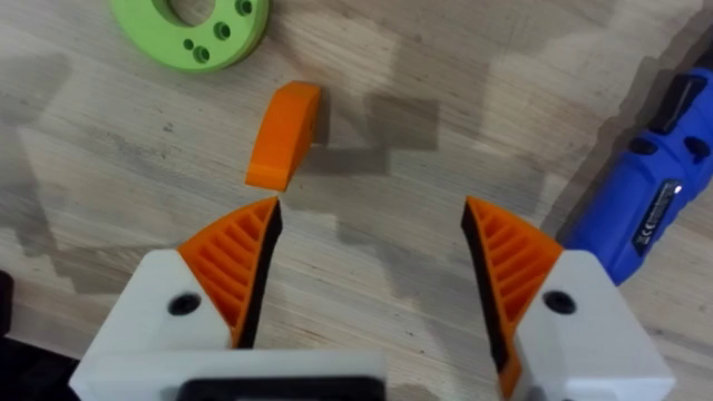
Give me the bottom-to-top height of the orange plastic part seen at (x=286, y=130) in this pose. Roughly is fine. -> It's 9cm tall.
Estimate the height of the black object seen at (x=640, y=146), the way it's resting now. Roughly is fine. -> I'd say 3cm.
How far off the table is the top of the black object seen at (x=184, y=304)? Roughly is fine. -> It reaches 20cm.
